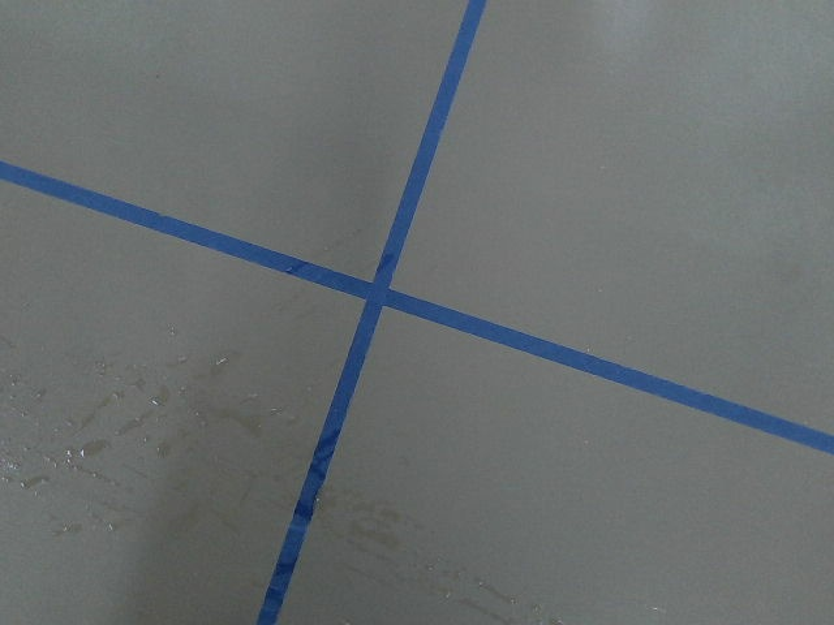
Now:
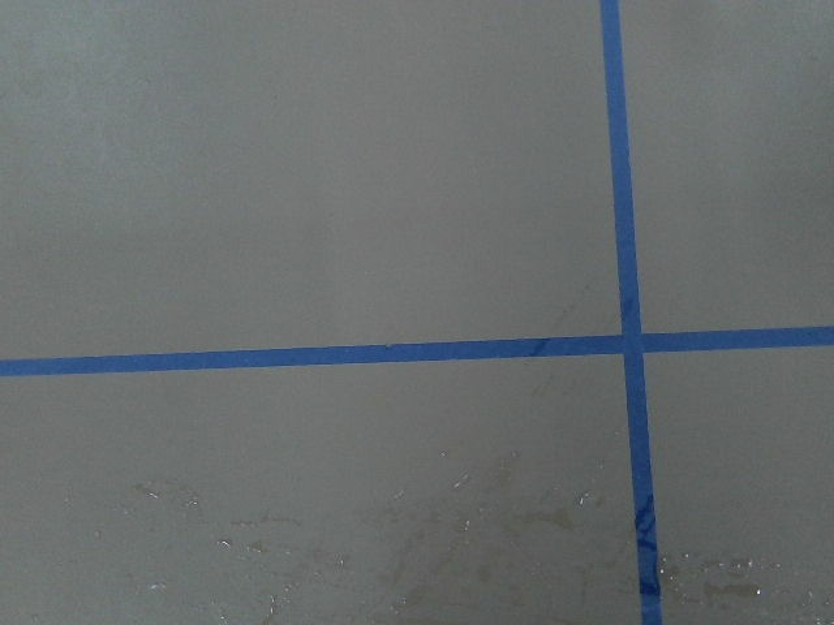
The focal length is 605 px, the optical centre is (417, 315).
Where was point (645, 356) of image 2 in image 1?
[384, 308]
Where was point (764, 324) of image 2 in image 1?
[493, 319]
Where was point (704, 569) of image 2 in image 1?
[357, 510]
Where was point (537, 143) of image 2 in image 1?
[368, 88]
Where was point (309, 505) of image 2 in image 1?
[28, 332]
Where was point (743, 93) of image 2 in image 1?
[558, 116]
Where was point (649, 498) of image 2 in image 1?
[336, 432]
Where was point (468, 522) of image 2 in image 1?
[168, 398]
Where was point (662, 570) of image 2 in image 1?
[321, 499]
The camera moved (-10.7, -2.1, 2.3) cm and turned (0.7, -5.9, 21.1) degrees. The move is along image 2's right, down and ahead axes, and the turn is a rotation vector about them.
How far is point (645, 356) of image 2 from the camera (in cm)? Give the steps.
In image 1: (384, 308)
Lens distortion: small
Without the rotation = (384, 308) rotated by (-0.7, 5.9, -21.1) degrees = (446, 316)
Disparity in x = 446 - 645 = -199 px
Pixels from centre = 446 - 417 = 29 px
Depth = (focal length * move right - pixels from centre * move ahead) / disparity = (605 * (-10.7) - 29 * 2.3) / (-199) = (-6473.5 - 66.7) / (-199) = -6540.2 / (-199) = 32.9 cm
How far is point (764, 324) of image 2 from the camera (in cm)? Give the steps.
In image 1: (493, 319)
Lens distortion: small
Without the rotation = (493, 319) rotated by (-0.7, 5.9, -21.1) degrees = (554, 287)
Disparity in x = 554 - 764 = -210 px
Pixels from centre = 554 - 417 = 137 px
Depth = (focal length * move right - pixels from centre * move ahead) / disparity = (605 * (-10.7) - 137 * 2.3) / (-210) = (-6473.5 - 315.1) / (-210) = -6788.6 / (-210) = 32.3 cm
